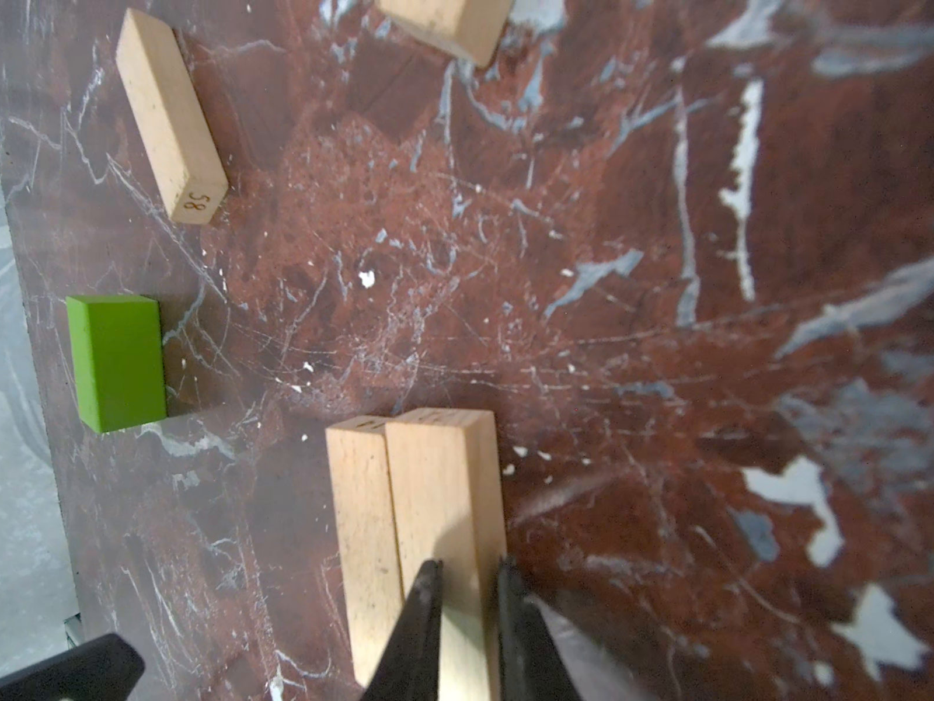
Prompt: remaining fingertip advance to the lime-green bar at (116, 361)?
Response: 0.112 meters

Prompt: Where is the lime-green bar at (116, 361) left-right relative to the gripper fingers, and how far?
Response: 0.169 meters left

